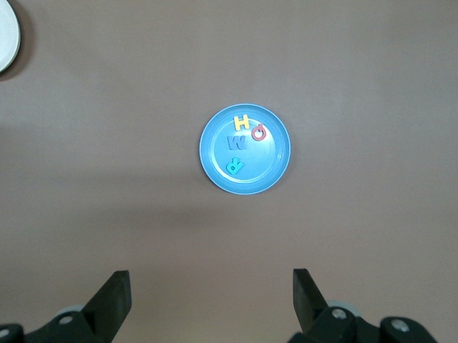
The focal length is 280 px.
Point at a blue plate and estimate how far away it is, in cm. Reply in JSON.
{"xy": [270, 163], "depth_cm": 62.1}
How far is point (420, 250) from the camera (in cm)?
64.5
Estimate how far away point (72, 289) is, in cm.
66.9
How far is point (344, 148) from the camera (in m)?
0.620
